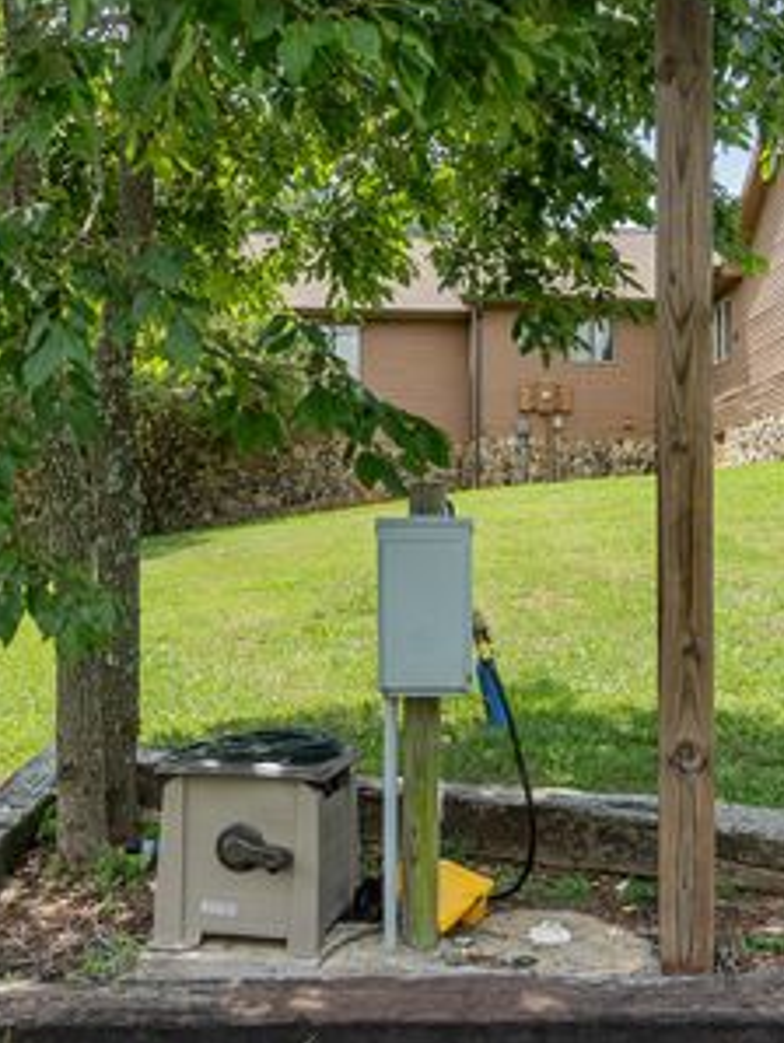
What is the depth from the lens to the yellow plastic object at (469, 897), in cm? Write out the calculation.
Edges: (449, 858), (449, 934)
Real size across the view ~ 19.5 cm
Apparent size = 934 - 858 = 76 px
Focal length ~ 1230 px
Distance = focal length * real size / apparent size = 1230 * 19.5 / 76 = 315.6 cm
